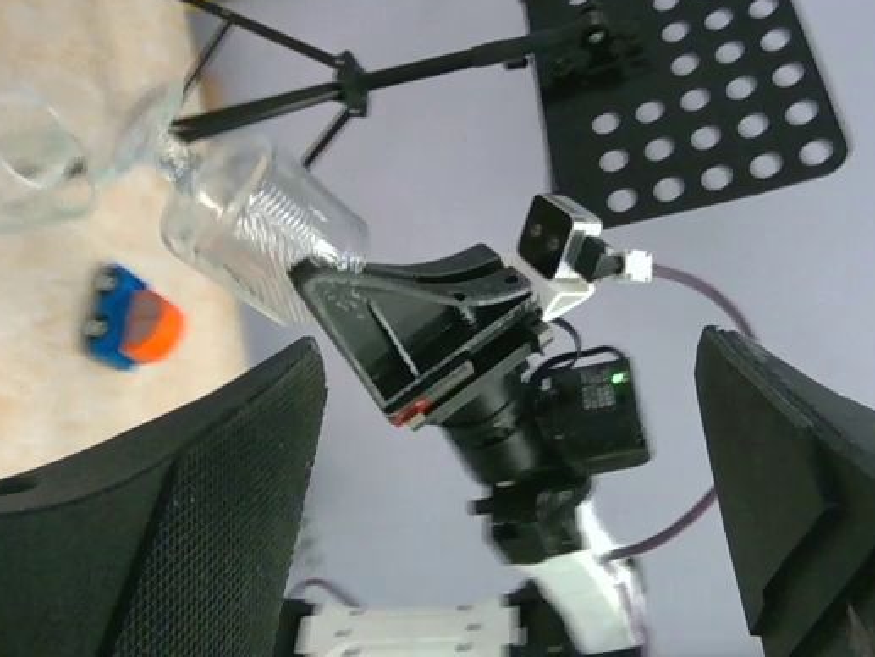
Width-wise, the small toy car comes in at 88 mm.
In camera coordinates, the small toy car has a depth of 677 mm.
